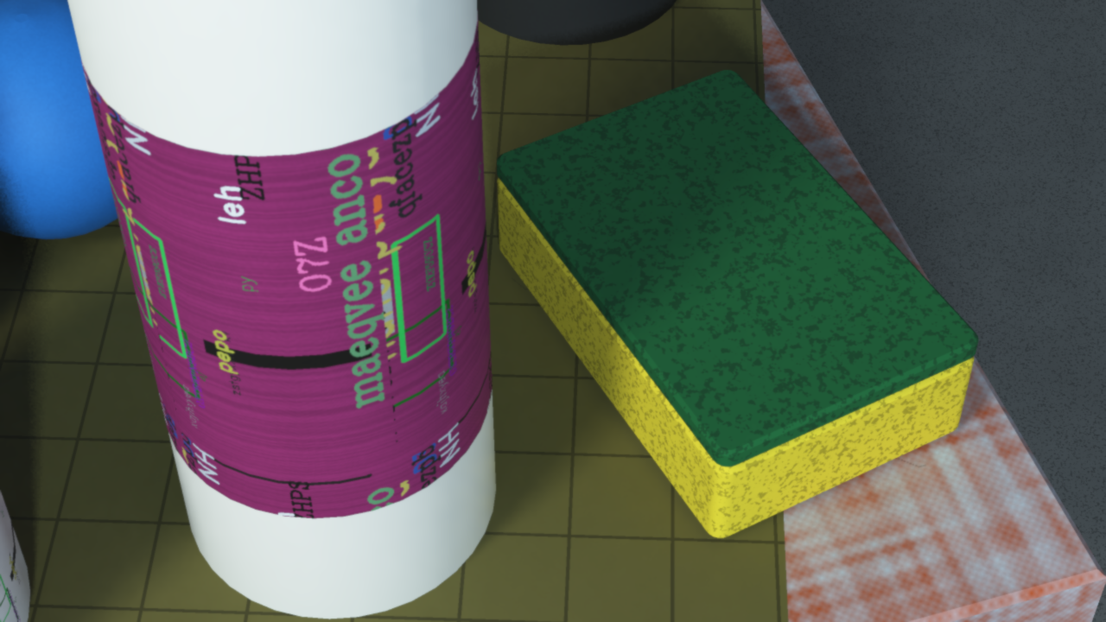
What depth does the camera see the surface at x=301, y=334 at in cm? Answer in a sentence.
The surface at x=301, y=334 sits 39.6 centimetres from the camera.

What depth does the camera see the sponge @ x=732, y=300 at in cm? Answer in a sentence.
The sponge @ x=732, y=300 sits 49.1 centimetres from the camera.

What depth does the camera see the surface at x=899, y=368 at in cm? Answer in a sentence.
The surface at x=899, y=368 sits 47.7 centimetres from the camera.

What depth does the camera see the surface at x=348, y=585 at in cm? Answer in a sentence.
The surface at x=348, y=585 sits 46.2 centimetres from the camera.

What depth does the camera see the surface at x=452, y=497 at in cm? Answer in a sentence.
The surface at x=452, y=497 sits 45.9 centimetres from the camera.

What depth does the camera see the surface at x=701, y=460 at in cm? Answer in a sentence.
The surface at x=701, y=460 sits 47.2 centimetres from the camera.

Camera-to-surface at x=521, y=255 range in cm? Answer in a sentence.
From the viewpoint of this photo, the surface at x=521, y=255 is 53.4 centimetres away.

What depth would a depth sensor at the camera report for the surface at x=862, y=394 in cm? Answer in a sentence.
The camera sees the surface at x=862, y=394 at a depth of 47.2 centimetres.

